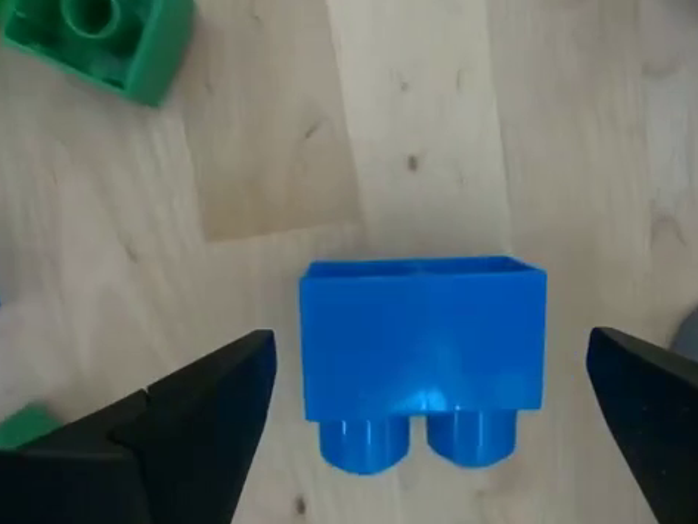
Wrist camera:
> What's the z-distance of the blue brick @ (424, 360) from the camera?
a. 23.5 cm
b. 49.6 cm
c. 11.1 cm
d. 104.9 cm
c
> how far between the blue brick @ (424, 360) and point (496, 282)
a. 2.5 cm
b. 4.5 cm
a
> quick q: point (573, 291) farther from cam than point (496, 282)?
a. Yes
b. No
a
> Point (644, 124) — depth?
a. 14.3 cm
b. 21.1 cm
a
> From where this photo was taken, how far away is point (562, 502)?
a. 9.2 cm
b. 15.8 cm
b
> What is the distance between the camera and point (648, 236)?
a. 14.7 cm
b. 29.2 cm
a
